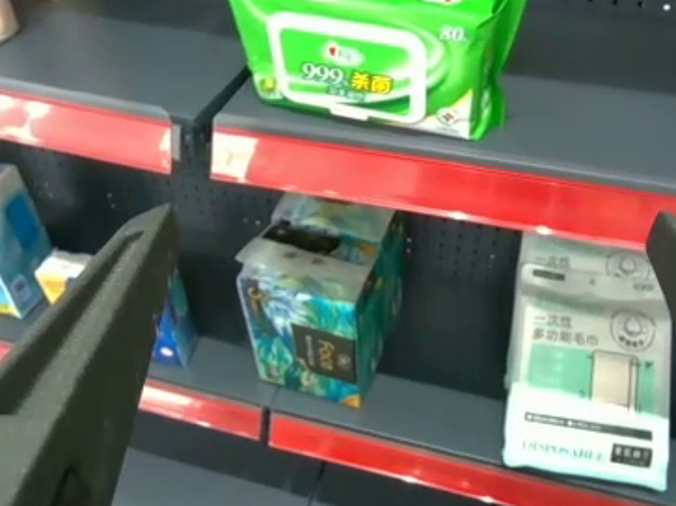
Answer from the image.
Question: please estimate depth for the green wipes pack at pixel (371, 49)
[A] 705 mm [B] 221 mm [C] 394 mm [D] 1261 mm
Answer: C

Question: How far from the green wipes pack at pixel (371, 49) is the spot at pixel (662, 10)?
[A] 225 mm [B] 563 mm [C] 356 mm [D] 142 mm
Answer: C

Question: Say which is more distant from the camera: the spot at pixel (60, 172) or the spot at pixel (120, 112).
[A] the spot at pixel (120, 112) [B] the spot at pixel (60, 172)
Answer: B

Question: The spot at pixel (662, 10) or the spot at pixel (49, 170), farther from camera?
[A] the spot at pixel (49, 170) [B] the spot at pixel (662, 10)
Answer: A

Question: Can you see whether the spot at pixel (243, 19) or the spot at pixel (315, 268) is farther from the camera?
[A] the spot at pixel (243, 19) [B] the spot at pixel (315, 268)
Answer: B

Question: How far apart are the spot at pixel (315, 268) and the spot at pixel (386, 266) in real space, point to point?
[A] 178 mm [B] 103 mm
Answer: B

